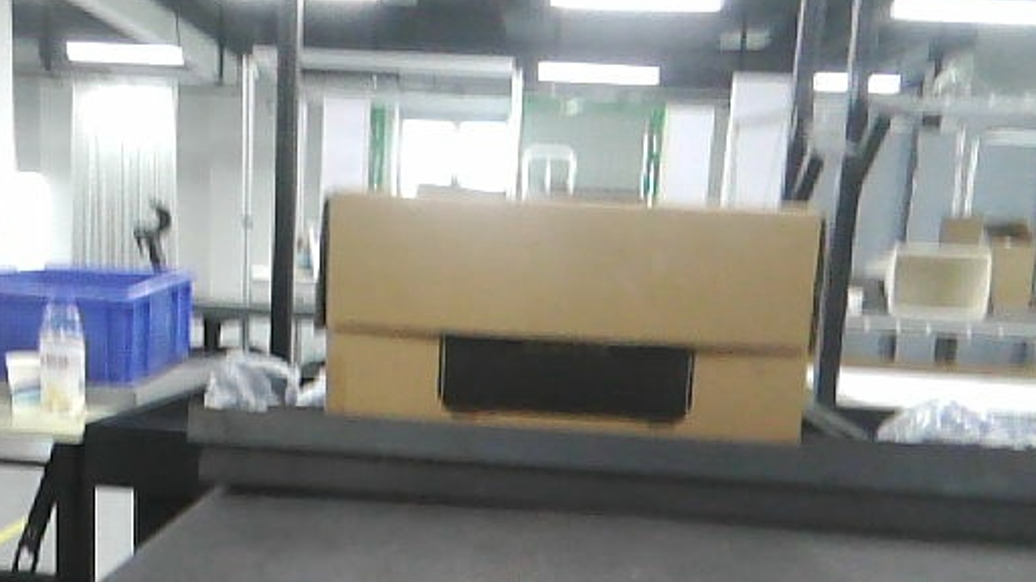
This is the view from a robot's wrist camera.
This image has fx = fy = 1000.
the brown cardboard box at x=551, y=279, width
(in m) Just the number. Answer: 0.21
Estimate the actual length of the brown cardboard box at x=551, y=279. (in m) Just the number. Answer: 0.46
camera to the brown cardboard box at x=551, y=279 distance pls
(in m) Just the number. Answer: 0.94
